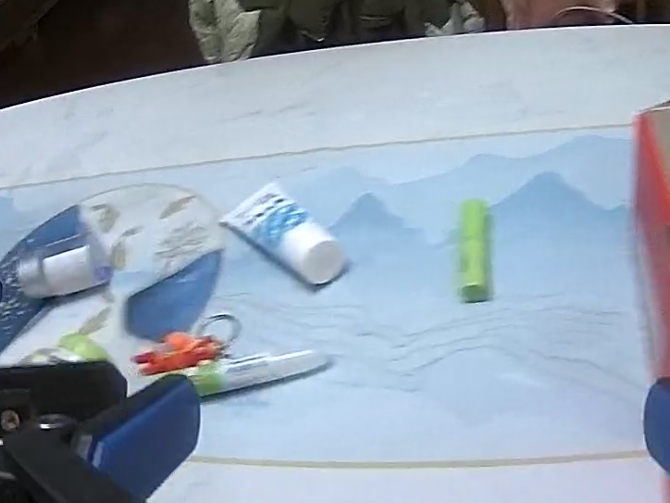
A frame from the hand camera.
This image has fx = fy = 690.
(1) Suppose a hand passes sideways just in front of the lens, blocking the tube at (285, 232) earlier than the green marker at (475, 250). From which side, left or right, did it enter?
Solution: Left.
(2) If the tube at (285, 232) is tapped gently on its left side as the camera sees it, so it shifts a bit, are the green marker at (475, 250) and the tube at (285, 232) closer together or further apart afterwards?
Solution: Closer together.
